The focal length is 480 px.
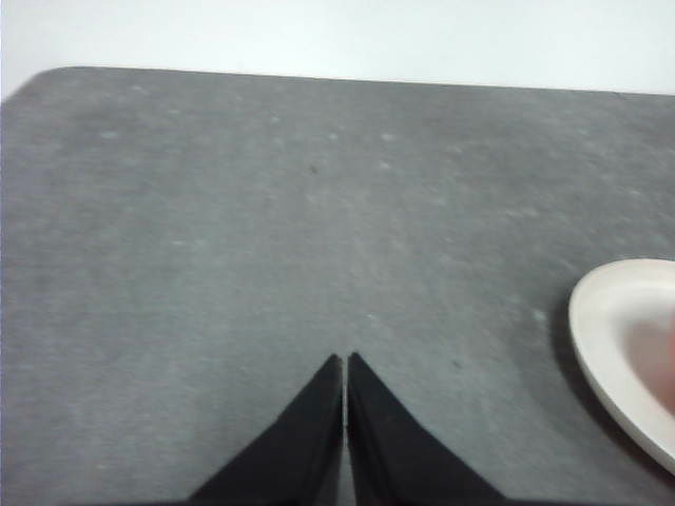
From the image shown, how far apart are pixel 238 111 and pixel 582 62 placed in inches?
21.34

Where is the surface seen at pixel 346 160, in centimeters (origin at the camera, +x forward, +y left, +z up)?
(51.5, -0.1, 10.0)

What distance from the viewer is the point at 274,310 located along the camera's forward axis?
1.073 feet

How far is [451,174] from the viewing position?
510mm

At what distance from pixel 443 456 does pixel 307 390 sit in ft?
0.113

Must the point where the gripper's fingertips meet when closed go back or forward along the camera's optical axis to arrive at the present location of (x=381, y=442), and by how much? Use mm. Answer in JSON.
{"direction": "back", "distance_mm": 43}

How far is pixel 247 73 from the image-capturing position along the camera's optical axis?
2.289 ft

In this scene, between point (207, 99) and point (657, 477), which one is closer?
point (657, 477)

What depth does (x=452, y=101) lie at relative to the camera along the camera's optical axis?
68.7 cm

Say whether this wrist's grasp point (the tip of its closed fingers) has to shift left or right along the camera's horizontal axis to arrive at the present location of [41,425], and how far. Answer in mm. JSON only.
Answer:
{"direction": "left", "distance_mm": 158}

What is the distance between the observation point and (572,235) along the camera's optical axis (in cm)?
43.3

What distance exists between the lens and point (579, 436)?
268 millimetres

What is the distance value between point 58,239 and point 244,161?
189 mm

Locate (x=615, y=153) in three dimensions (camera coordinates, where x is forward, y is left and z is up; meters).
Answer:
(0.589, -0.330, 0.123)

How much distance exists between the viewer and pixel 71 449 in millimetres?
239

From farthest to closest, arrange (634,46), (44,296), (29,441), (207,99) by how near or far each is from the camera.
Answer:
(634,46) → (207,99) → (44,296) → (29,441)

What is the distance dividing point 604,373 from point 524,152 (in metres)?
0.343

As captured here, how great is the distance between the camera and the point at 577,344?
0.293m

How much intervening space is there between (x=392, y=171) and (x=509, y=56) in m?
0.370

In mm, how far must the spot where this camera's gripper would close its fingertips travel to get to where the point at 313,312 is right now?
206

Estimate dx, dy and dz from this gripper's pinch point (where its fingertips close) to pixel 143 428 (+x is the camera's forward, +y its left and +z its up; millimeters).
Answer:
(128, 106, -62)

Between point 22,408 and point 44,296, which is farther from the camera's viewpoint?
point 44,296

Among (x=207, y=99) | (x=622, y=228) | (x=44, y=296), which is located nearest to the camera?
(x=44, y=296)

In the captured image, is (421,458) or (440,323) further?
(440,323)

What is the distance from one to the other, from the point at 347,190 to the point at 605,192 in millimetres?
274

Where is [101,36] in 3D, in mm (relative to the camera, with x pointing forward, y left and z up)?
(643, 326, 291)

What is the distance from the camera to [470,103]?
0.685 metres
